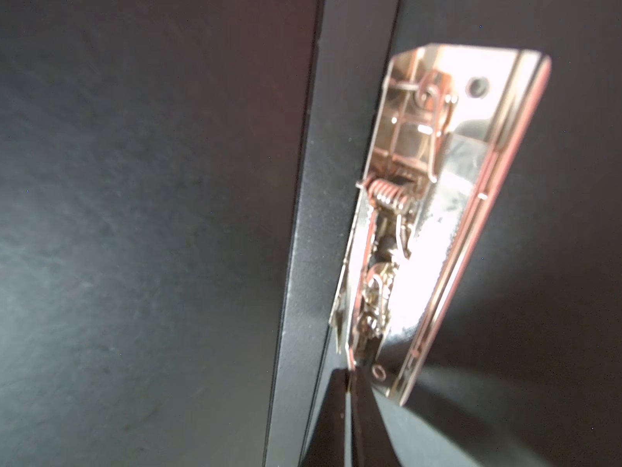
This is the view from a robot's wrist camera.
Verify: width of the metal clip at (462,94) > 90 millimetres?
No.
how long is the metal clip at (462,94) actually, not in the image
98 millimetres.
